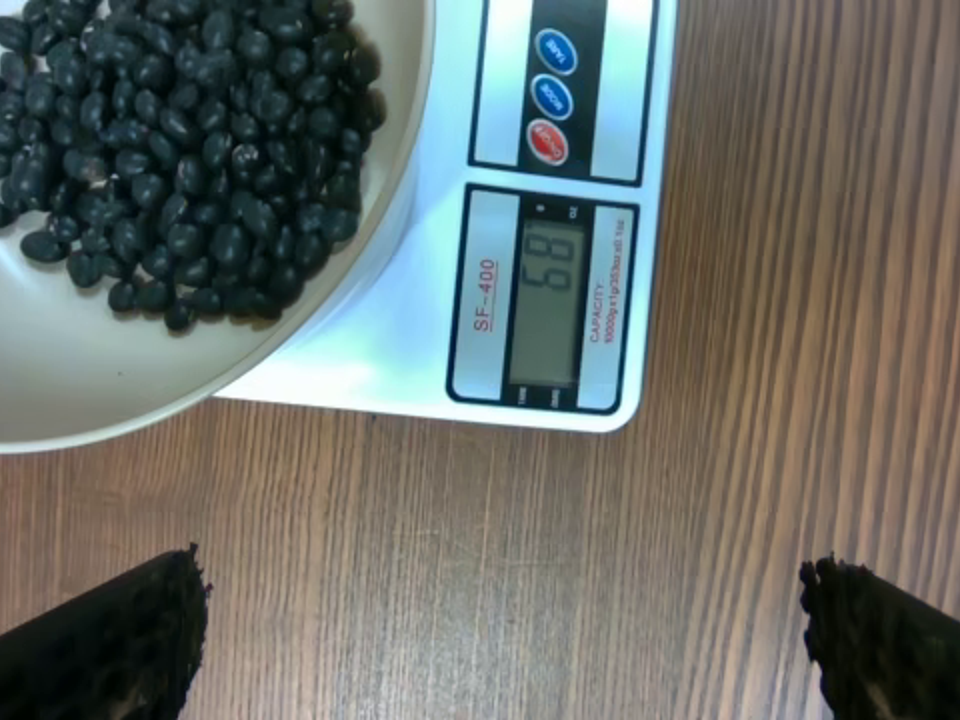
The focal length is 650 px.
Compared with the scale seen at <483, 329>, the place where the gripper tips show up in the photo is lower.
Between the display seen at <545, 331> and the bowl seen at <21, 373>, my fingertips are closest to the display.
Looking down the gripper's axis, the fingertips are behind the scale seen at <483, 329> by 11.5 centimetres.
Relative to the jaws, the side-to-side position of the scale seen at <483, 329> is 1.2 centimetres to the left.
